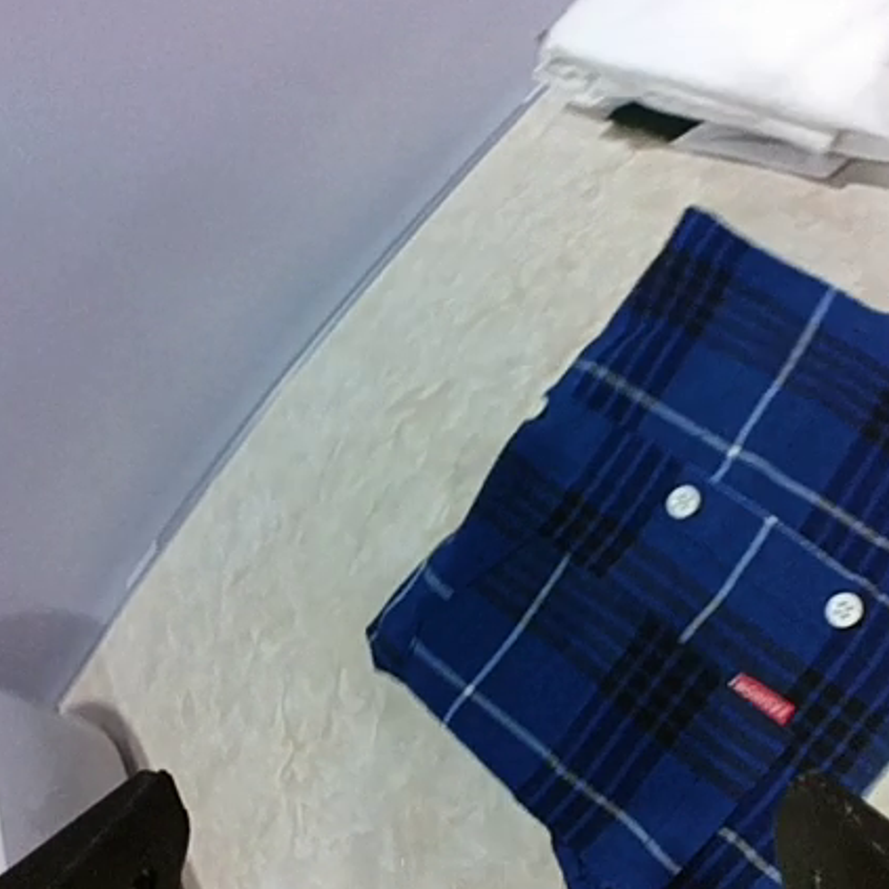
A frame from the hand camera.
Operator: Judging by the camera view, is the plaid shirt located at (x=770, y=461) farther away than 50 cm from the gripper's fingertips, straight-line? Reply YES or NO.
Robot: NO
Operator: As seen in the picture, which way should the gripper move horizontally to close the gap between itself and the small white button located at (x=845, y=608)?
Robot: Right
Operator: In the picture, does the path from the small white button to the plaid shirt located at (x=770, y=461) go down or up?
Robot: Up
